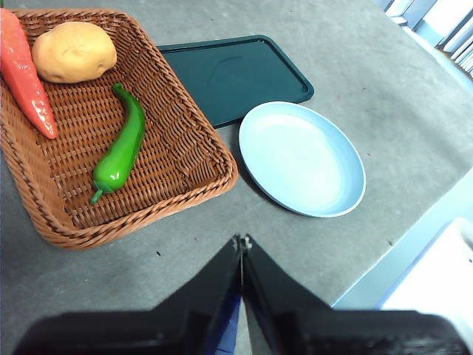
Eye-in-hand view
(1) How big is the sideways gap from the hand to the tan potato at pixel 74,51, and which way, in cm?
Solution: 18.4 centimetres left
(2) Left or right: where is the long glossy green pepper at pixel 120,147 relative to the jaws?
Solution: Left
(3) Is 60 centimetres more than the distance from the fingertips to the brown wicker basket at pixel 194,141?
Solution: Yes
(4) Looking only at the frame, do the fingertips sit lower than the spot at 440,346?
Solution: No
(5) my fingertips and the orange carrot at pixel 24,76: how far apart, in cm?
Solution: 32.6 centimetres
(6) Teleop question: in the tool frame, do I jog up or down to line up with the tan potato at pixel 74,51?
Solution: Up
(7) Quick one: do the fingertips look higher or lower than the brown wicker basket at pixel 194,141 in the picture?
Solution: Lower
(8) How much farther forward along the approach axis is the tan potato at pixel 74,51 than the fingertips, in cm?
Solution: 27.9 centimetres
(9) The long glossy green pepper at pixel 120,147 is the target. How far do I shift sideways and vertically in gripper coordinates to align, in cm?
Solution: 12.6 centimetres left, then 2.1 centimetres down
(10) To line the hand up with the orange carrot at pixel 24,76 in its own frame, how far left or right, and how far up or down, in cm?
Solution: 21.9 centimetres left, then 4.9 centimetres up
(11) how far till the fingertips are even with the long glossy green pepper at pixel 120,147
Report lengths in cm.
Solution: 22.4 centimetres
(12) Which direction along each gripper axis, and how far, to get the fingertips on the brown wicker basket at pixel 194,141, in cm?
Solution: 5.5 centimetres left, then 2.5 centimetres down, then 26.3 centimetres forward
